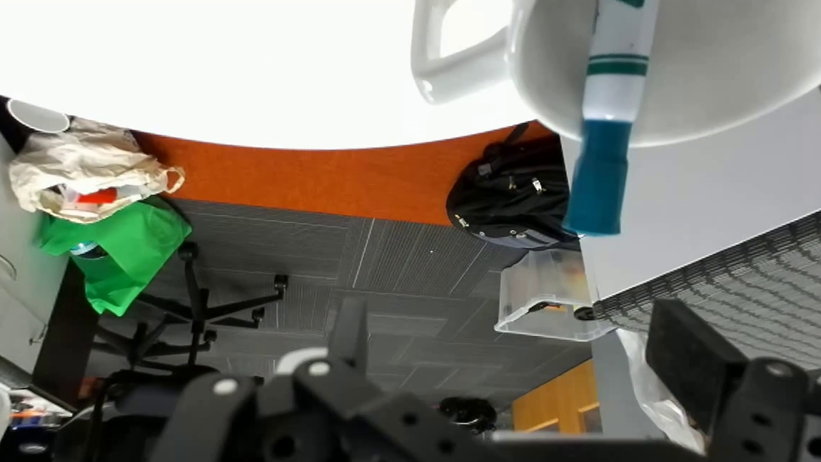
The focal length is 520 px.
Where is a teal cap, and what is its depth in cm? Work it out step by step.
Location: (599, 181)
Edge pixels: (590, 235), (605, 120)
Apparent span = sqrt((605 - 590)^2 + (235 - 120)^2) = 116 px
Physical span: about 3.4 cm
Distance = focal length * physical span / apparent span = 520 * 3.4 / 116 = 15.2 cm
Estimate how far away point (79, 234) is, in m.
1.535
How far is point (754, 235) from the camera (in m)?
0.808
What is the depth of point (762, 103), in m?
0.153
